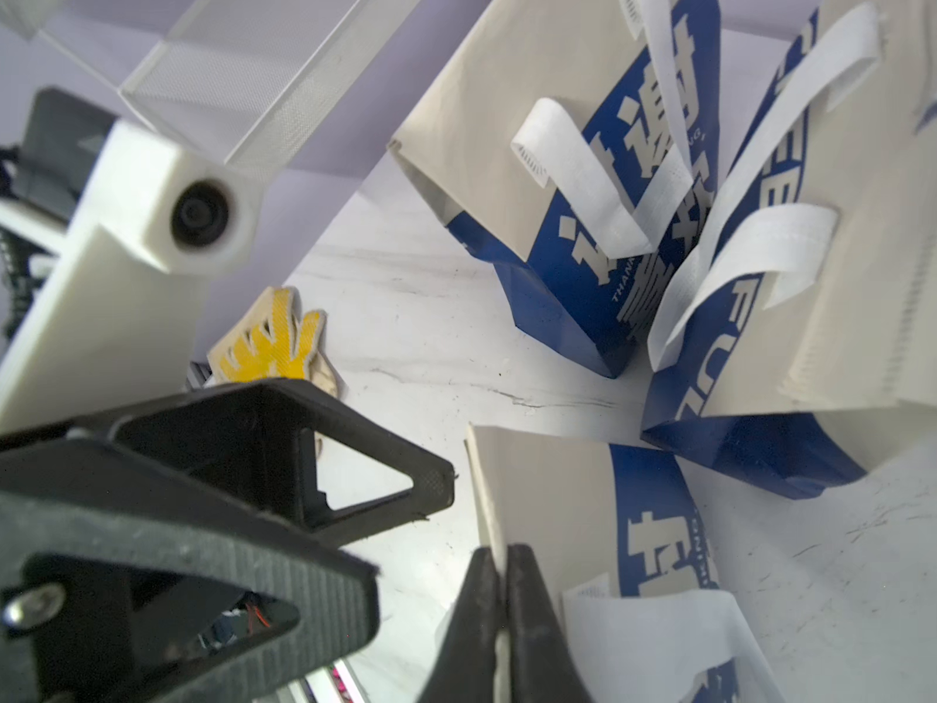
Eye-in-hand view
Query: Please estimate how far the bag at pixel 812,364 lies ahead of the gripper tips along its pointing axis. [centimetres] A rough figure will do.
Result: Approx. 2 centimetres.
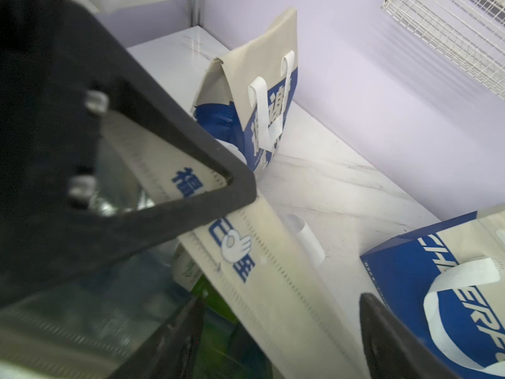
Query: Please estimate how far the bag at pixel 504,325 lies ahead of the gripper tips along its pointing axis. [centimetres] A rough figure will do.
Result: Approx. 10 centimetres.
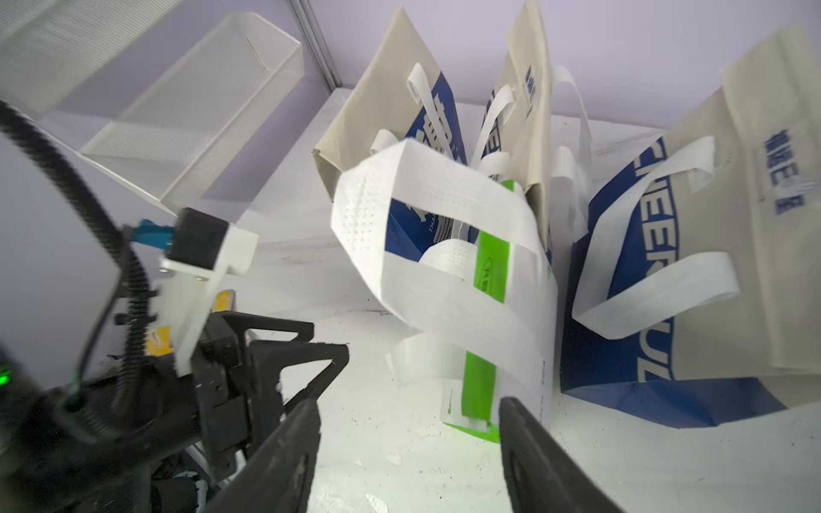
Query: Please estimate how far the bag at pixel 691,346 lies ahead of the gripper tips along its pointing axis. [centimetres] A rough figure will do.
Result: Approx. 6 centimetres.
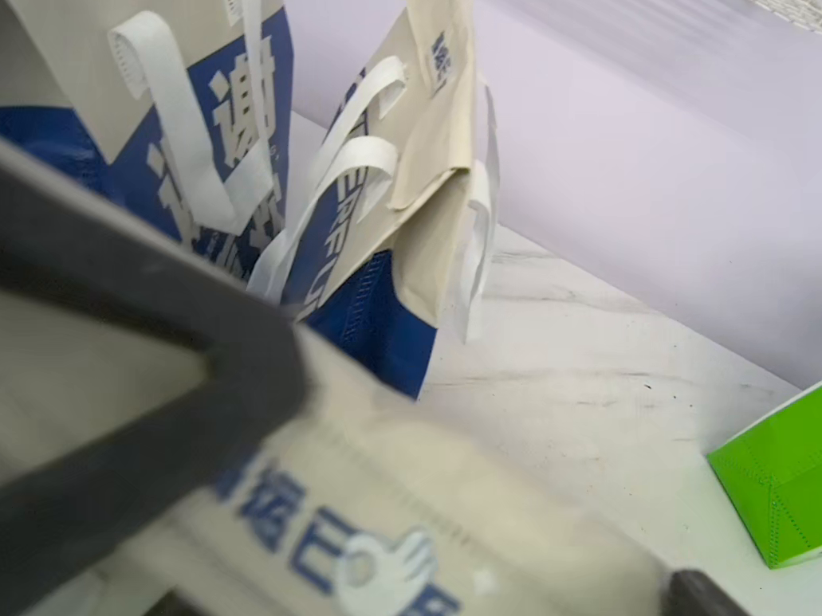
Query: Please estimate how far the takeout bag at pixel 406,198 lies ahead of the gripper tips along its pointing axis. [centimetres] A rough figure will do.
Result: Approx. 11 centimetres.
